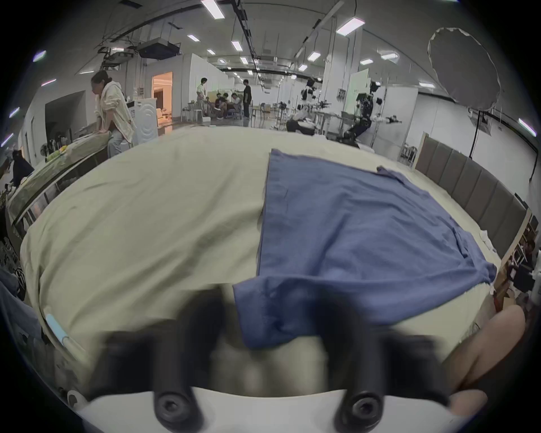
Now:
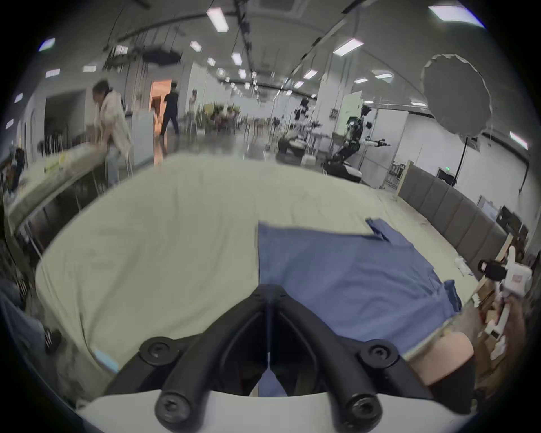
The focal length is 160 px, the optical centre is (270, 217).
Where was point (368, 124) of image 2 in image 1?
[379, 100]
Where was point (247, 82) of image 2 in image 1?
[249, 69]
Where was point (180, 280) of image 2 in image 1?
[163, 221]
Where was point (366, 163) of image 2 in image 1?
[378, 141]
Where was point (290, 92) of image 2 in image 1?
[294, 76]
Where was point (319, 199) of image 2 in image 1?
[339, 156]
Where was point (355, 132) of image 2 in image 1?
[365, 108]
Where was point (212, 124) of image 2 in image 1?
[217, 111]
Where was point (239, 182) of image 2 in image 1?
[249, 140]
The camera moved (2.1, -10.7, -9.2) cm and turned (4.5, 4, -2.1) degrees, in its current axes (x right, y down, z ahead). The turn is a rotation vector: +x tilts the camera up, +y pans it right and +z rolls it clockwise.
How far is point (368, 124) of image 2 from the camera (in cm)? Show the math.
Match in image 1: (379, 100)
Lens distortion: too large to triangulate
Estimated depth ≈ 201.8 cm
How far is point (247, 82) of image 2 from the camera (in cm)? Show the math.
Match in image 1: (249, 69)
Lens distortion: too large to triangulate
Estimated depth ≈ 563.6 cm
